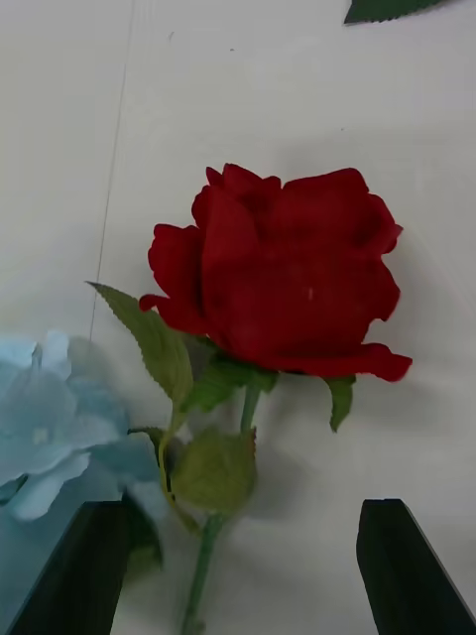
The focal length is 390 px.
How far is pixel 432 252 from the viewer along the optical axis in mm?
146

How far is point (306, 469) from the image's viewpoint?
0.530 ft

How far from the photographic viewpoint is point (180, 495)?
15.6cm

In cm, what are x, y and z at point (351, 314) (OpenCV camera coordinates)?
(3.4, -0.1, 11.1)

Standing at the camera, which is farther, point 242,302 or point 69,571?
point 242,302

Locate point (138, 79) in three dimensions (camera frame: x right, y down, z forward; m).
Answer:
(-0.047, -0.119, 0.193)

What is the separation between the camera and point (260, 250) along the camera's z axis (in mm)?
108

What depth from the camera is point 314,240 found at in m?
0.107

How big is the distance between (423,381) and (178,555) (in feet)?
0.445

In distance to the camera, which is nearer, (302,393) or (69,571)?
(69,571)

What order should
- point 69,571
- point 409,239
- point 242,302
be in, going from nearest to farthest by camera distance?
point 69,571 → point 242,302 → point 409,239

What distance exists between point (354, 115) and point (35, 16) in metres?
0.193

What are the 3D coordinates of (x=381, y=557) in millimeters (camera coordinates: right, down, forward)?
(36, 58, 94)

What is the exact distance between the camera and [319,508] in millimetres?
160

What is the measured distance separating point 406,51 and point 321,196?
0.307ft

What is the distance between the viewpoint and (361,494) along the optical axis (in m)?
0.154

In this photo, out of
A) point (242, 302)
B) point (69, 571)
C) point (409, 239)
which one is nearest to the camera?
point (69, 571)

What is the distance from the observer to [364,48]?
0.511 ft

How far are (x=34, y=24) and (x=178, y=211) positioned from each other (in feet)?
0.487

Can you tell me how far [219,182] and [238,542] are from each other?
150 millimetres

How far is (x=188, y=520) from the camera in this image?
0.542 ft

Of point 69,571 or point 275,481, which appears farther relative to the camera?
point 275,481
